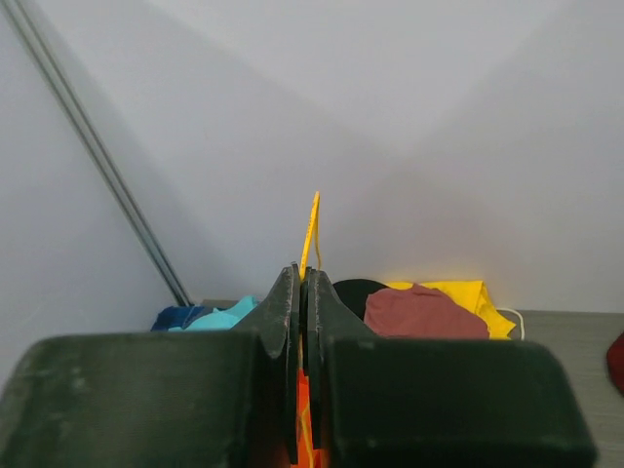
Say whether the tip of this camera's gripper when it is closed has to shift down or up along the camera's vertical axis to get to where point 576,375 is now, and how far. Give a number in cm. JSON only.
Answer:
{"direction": "down", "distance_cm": 24.2}

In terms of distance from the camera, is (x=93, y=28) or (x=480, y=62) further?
(x=93, y=28)

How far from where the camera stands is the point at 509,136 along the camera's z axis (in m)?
0.611

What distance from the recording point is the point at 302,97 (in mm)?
655

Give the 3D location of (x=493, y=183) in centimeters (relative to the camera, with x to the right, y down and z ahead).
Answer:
(31.6, -8.7, 66.6)

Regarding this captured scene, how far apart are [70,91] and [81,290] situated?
40.3 cm

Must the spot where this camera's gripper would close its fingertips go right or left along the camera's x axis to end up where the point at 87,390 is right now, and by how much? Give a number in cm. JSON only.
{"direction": "left", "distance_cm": 1.6}

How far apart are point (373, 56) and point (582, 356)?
670mm

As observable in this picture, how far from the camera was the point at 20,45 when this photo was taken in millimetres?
682

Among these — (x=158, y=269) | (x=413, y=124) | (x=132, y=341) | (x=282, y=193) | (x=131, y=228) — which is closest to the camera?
(x=132, y=341)

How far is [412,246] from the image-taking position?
79.3 centimetres

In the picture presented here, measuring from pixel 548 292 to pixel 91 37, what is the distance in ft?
3.305

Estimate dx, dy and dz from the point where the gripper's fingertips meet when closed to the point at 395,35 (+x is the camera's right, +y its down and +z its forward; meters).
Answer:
(0.124, -0.312, 0.413)

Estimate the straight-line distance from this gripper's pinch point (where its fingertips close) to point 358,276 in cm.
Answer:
74.4

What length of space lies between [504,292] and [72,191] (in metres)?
0.926

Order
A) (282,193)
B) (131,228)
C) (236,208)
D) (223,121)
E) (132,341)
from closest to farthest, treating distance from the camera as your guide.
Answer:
(132,341), (223,121), (282,193), (236,208), (131,228)

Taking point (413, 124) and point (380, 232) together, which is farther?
point (380, 232)

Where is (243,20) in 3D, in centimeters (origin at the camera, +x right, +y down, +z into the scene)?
(-11.1, -33.7, 60.1)

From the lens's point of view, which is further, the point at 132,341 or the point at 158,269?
the point at 158,269

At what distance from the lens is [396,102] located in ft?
2.044

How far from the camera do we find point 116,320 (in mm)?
877

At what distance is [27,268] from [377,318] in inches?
25.65

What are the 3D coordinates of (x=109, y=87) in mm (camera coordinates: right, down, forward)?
(-394, -283, 731)

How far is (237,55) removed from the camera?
2.088ft

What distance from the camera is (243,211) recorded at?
2.772 ft

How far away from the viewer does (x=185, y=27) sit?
0.629 metres

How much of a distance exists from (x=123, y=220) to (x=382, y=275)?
62.0 cm
